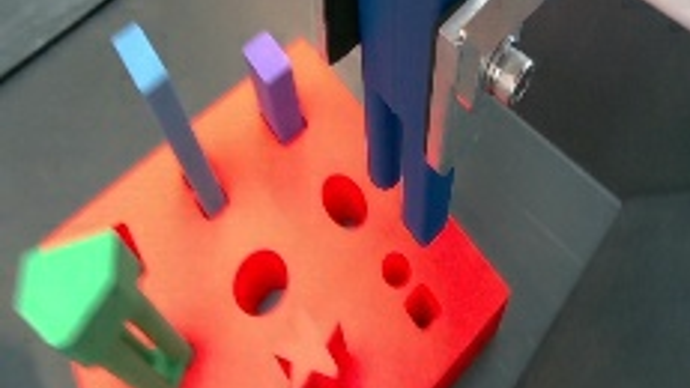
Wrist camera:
Q: Report the depth value at the green post at [85, 299].
A: 0.192 meters
Q: What is the true length of the green post at [85, 299], not its size in pixels?
A: 0.101 meters
